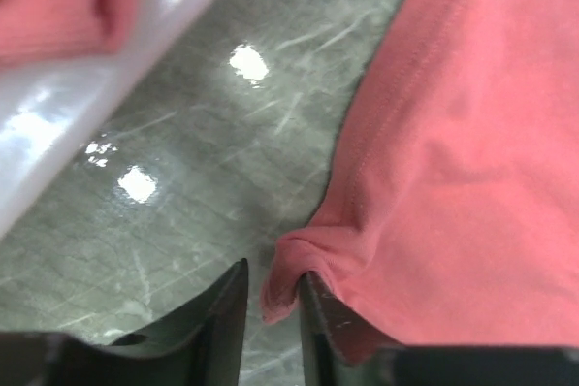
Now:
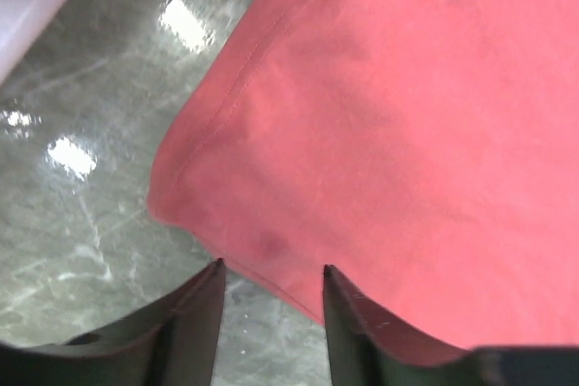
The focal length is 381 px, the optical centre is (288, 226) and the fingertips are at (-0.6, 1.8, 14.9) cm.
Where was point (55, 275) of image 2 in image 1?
[102, 331]
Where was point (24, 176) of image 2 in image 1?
[81, 229]
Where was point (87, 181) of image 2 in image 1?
[143, 237]
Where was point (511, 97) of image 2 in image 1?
out of view
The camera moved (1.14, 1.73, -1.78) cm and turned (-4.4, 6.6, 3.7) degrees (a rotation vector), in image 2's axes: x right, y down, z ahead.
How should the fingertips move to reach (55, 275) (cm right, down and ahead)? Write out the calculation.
Same point in image 1: (102, 331)
Lens distortion: small
Corrected for the turn = (102, 331) rotated by (4.4, -6.6, -3.7) degrees = (55, 319)
Parallax in y = 319 - 275 = 44 px
Pixels from centre = 319 - 226 = 93 px
Depth = (focal length · move down - pixels from centre · move ahead) / parallax = (381 · 1.73 - 93 · (-1.78)) / 44 = (659.13 - (-165.54)) / 44 = 824.67 / 44 = 18.7 cm
Right of the camera = (x - centre x) · depth / focal length = (55 - 288) · 18.7 / 381 = -11.4 cm
Down from the camera = (y - centre y) · depth / focal length = (275 - 226) · 18.7 / 381 = 2.4 cm
From the fingertips = (right, down, depth) - fingertips = (-11.4, 2.4, 18.7) - (-0.6, 1.8, 14.9) = (-10.8, 0.6, 3.8) cm
Would the fingertips close on that exact spot? no
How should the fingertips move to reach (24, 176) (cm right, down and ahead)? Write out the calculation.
Same point in image 1: (81, 229)
Lens distortion: small
Corrected for the turn = (81, 229) rotated by (4.4, -6.6, -3.7) degrees = (20, 215)
Parallax in y = 215 - 176 = 39 px
Pixels from centre = 215 - 226 = -11 px
Depth = (focal length · move down - pixels from centre · move ahead) / parallax = (381 · 1.73 - (-11) · (-1.78)) / 39 = (659.13 - 19.58) / 39 = 639.55 / 39 = 16.4 cm
Right of the camera = (x - centre x) · depth / focal length = (24 - 288) · 16.4 / 381 = -11.4 cm
Down from the camera = (y - centre y) · depth / focal length = (176 - 226) · 16.4 / 381 = -2.2 cm
From the fingertips = (right, down, depth) - fingertips = (-11.4, -2.2, 16.4) - (-0.6, 1.8, 14.9) = (-10.8, -4.0, 1.5) cm
Would the fingertips close on that exact spot? no
